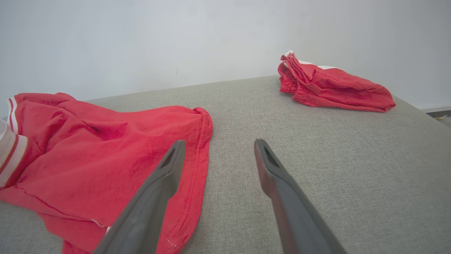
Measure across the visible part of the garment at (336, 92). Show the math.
Actual span: about 19.6 cm
Edge pixels: (278, 70), (386, 111)
Apparent span = sqrt((386 - 278)^2 + (111 - 70)^2) = 116 px
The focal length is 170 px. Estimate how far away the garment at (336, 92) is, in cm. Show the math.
Depth = focal length * actual span / apparent span = 170 * 19.6 / 116 = 28.7 cm
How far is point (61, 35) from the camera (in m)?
0.505
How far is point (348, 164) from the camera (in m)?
0.196
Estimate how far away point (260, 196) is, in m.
0.178
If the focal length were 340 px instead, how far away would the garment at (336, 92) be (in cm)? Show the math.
Depth = focal length * actual span / apparent span = 340 * 19.6 / 116 = 57.4 cm
